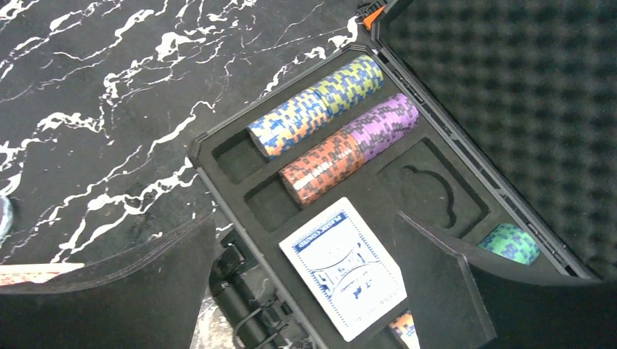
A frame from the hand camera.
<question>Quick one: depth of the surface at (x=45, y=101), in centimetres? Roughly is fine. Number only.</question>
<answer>34</answer>
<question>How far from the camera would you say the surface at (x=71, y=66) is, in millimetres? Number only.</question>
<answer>349</answer>
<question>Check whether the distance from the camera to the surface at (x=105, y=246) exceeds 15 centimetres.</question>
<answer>Yes.</answer>
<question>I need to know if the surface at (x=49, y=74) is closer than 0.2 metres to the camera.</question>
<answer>No.</answer>
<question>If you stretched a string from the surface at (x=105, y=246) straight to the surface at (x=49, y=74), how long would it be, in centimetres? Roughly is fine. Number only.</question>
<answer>21</answer>
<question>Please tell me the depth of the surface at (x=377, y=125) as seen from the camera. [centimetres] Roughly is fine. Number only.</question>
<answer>28</answer>
